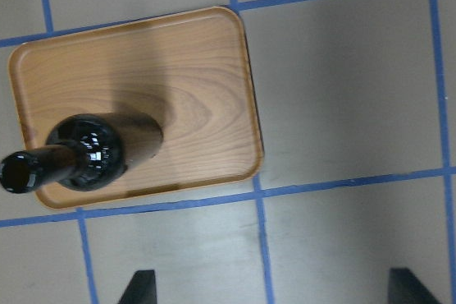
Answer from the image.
Find: distance between gripper tips and the wooden tray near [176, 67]. In inches, please. Reply in plain English. -> Around 14.7in, I'd say.
How much does the wrist need to advance for the fingertips to be even with the bottle? In inches, please. Reply in plain English. -> That'd be 6.4in.
Vertical misalignment, gripper frame, to the bottle: how much and which way? In inches, please. Reply in plain English. -> Around 1.3in up, I think.
Quick one: lateral offset from the jaws to the bottle? In inches, please. Reply in plain English. -> Estimate: 5.5in to the left.
